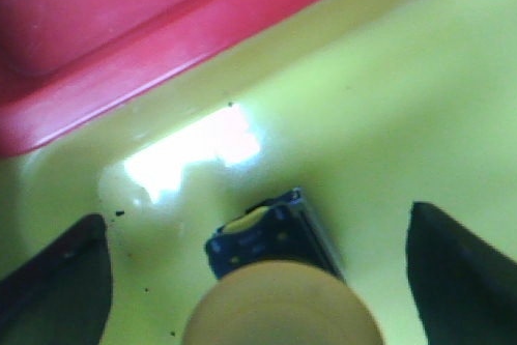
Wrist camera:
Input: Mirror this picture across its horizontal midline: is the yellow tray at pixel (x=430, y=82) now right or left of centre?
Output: right
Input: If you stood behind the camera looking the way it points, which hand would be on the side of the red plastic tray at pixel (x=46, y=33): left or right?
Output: left
